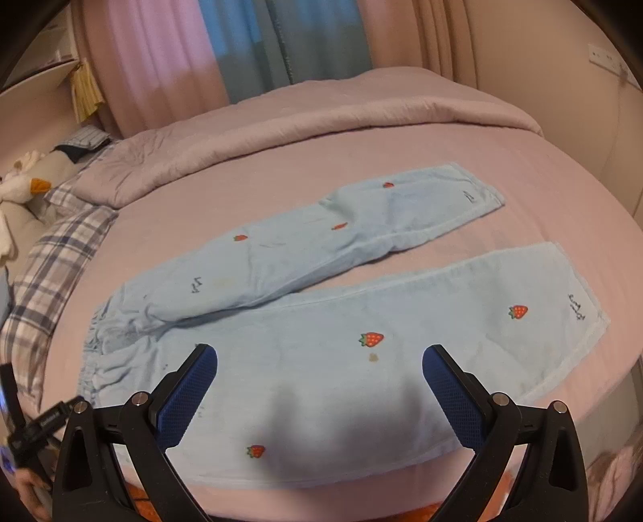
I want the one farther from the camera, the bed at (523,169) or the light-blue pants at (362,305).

The bed

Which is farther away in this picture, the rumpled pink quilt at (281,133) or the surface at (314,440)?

The rumpled pink quilt at (281,133)

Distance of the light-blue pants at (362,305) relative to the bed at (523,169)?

44.6 centimeters

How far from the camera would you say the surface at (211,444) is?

16.8 centimeters

